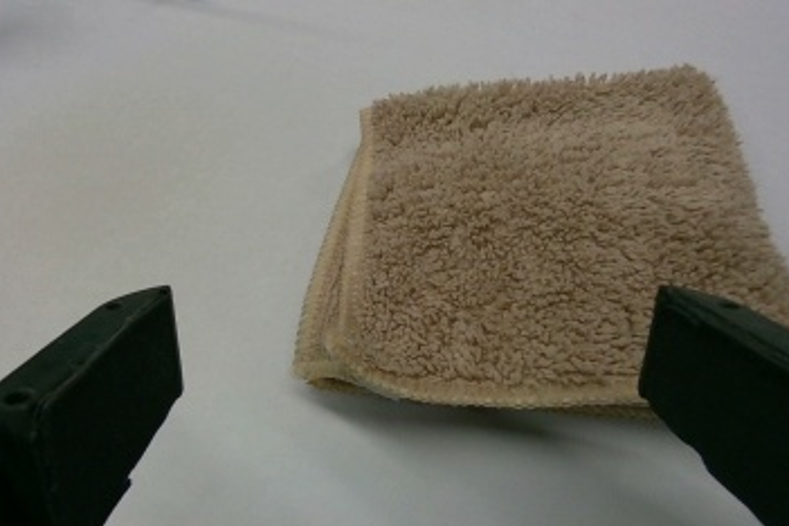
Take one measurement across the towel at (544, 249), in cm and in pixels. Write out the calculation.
Actual span ≈ 13.3 cm
Edges: (316, 268), (769, 232)
Span in the image = √((769 - 316)² + (268 - 232)²) = 454 px
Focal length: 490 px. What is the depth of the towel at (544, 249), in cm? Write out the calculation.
Depth = focal length × actual span / span in the image = 490 × 13.3 / 454 = 14.4 cm
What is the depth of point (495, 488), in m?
0.122
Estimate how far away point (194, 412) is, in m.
0.154
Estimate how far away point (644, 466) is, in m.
0.118
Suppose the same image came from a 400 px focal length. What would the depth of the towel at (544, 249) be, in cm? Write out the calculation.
Depth = focal length × actual span / span in the image = 400 × 13.3 / 454 = 11.7 cm
